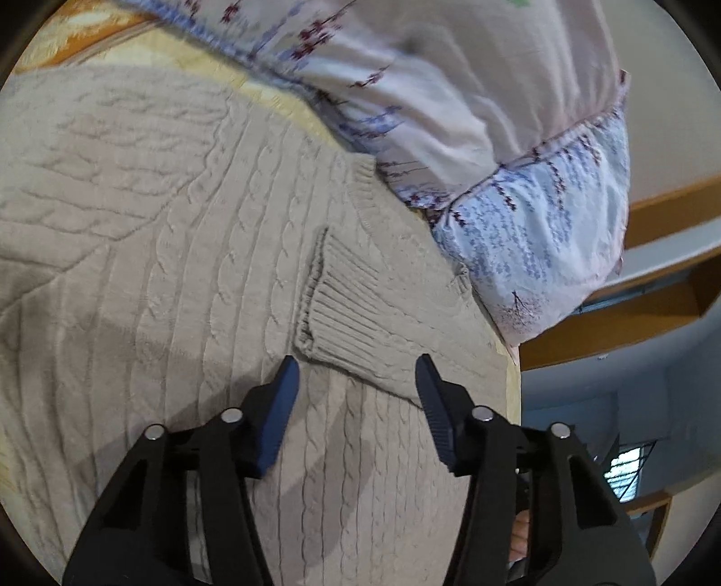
Ranking the spot at pixel (x=475, y=192) and the pillow at (x=473, y=113) by depth, the farther comes out as the spot at pixel (x=475, y=192).
Of the spot at pixel (x=248, y=302) and the spot at pixel (x=442, y=254), the one farther from the camera is the spot at pixel (x=442, y=254).
The camera is separated from the spot at pixel (x=221, y=139) by 0.112 metres.
Between the spot at pixel (x=156, y=270) and the spot at pixel (x=418, y=279), the object deeper in the scene is the spot at pixel (x=418, y=279).
The depth of the spot at pixel (x=206, y=363) is 0.091 metres.
